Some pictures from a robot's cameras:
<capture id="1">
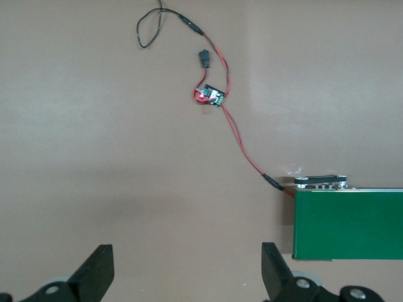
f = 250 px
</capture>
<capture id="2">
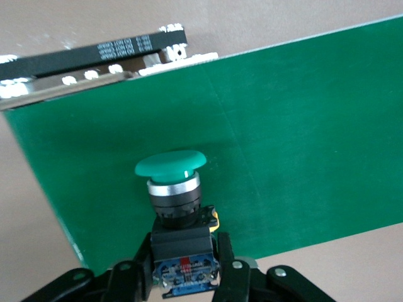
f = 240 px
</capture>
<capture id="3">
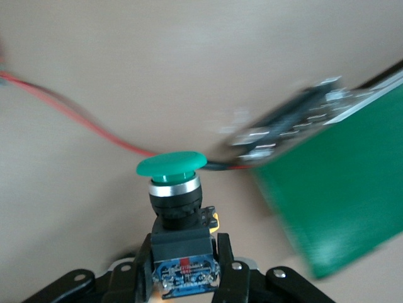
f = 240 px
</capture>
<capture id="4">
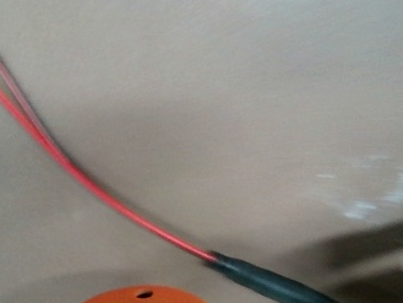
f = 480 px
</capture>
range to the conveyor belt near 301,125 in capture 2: 15.9 centimetres
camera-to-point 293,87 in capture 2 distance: 15.1 centimetres
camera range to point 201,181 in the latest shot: 18.4 centimetres
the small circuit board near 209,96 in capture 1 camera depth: 56.7 centimetres
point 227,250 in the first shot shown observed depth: 60.7 centimetres
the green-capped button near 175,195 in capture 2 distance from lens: 12.8 centimetres
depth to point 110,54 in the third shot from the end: 15.2 centimetres
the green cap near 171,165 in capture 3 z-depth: 13.2 centimetres
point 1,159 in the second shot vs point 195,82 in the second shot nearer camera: Point 195,82 in the second shot
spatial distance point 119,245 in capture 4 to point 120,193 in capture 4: 2.2 centimetres
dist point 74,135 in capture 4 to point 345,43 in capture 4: 10.5 centimetres
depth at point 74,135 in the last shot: 17.5 centimetres
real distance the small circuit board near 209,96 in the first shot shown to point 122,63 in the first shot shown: 21.3 centimetres
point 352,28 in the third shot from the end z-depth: 14.3 centimetres
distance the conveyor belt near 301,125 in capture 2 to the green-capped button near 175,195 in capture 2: 9.4 centimetres
